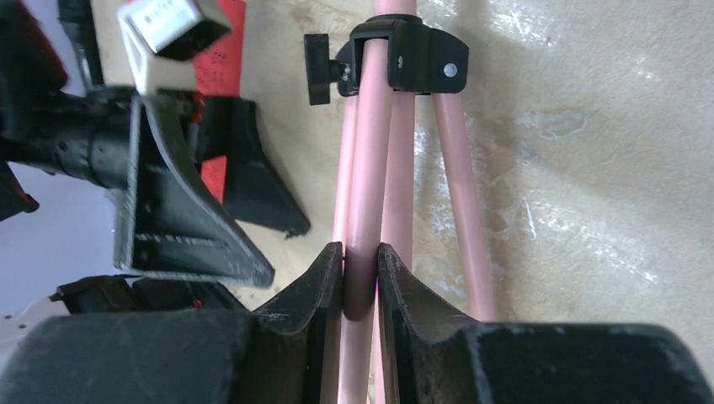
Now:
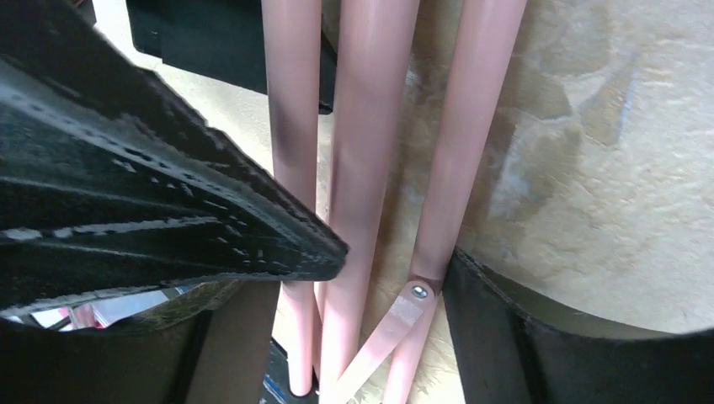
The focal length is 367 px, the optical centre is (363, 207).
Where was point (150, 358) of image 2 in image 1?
on the gripper
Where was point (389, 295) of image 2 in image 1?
hidden
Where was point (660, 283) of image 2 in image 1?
[600, 313]
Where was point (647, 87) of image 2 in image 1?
[541, 210]
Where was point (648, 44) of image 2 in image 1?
[533, 192]
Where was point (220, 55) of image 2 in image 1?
moved
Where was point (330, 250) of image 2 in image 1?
moved
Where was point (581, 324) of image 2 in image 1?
on the gripper
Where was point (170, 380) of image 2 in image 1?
on the gripper
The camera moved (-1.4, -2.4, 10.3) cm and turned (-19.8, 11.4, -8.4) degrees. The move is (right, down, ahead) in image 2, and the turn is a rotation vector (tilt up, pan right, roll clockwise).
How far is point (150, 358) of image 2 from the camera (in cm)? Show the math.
Match in image 1: it moves with the camera, so can't triangulate
Depth by eye ~ 5.5 cm
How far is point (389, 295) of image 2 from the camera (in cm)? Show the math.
Match in image 1: hidden, so can't triangulate
Depth by eye ~ 18.5 cm
